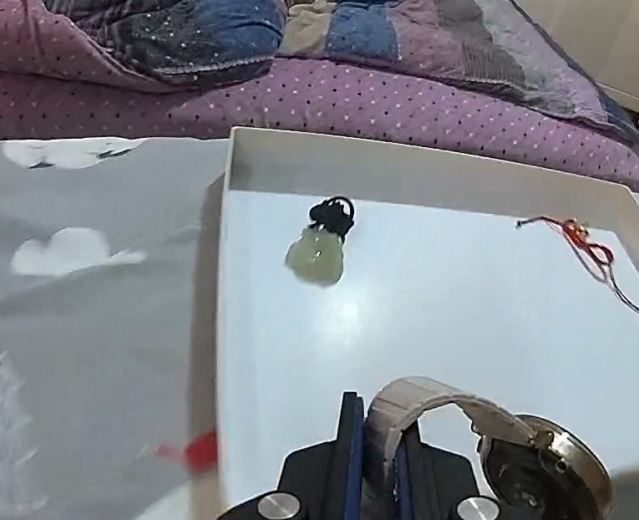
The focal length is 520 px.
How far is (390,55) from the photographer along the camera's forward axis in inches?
41.81

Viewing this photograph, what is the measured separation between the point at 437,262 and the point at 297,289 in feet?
0.308

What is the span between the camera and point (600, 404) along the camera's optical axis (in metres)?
0.263

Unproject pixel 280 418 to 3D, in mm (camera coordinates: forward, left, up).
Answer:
(228, 19, -72)

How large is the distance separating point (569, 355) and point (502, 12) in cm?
158.3

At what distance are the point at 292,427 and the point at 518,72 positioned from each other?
114.3 cm

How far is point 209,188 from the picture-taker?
32.5 cm

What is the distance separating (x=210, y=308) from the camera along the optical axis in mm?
263

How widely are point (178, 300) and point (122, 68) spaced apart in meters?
0.747

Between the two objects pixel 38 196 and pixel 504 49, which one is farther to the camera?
pixel 504 49

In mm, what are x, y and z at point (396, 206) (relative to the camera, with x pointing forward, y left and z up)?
(348, -52, 36)

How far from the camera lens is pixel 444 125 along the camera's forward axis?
3.312ft

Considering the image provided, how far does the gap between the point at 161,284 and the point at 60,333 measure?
0.061m

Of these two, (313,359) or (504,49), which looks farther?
(504,49)

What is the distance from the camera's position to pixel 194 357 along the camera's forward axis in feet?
0.794

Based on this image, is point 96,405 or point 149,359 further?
point 149,359

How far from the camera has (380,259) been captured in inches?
12.23

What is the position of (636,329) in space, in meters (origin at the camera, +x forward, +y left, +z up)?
(0.312, -0.221, -0.048)

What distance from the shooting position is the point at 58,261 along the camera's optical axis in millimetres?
264

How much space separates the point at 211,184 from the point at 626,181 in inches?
44.04

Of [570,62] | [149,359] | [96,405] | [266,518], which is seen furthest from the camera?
[570,62]

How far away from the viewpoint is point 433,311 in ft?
0.955

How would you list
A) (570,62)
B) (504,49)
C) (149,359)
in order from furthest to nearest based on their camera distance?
(570,62) > (504,49) > (149,359)
